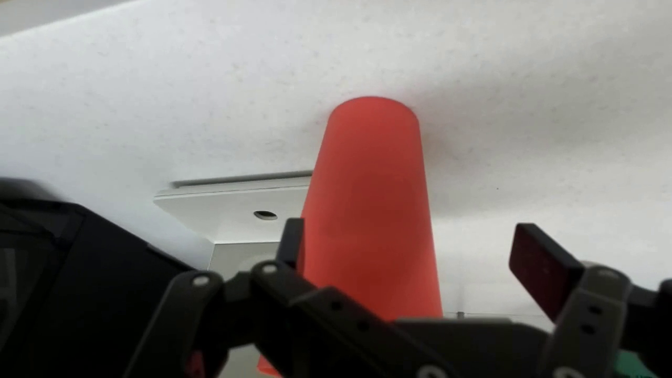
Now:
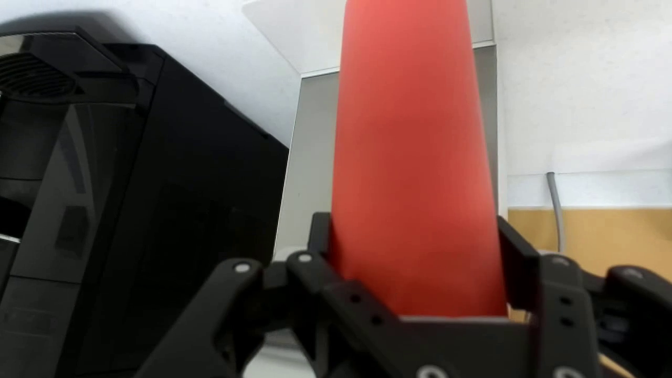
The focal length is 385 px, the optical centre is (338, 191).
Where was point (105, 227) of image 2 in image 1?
out of view
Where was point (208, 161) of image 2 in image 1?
[119, 309]
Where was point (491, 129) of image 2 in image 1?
hidden
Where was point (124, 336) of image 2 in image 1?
out of view
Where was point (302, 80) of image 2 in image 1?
[215, 245]
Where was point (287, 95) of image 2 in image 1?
[208, 244]
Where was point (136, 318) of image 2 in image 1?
out of view
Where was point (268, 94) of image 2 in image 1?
[190, 243]
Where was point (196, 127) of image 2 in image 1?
[111, 276]
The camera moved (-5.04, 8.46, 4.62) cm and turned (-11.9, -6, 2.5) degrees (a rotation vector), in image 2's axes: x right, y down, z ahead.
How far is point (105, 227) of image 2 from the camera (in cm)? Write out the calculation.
Same point in image 1: out of view, so can't triangulate
Depth by eye ~ 34.0 cm
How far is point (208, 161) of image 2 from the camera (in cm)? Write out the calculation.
Same point in image 1: (119, 309)
Lens distortion: small
With the camera's turn undone = (119, 309) rotated by (11.9, 6, -2.5) degrees = (180, 230)
Parallax in y = 230 - 161 = 69 px
Pixels from centre = 230 - 191 = 39 px
Depth = (focal length * move down - pixels from centre * move ahead) / parallax = (385 * 8.46 - 39 * 4.62) / 69 = (3257.1 - 180.18) / 69 = 3076.92 / 69 = 44.6 cm
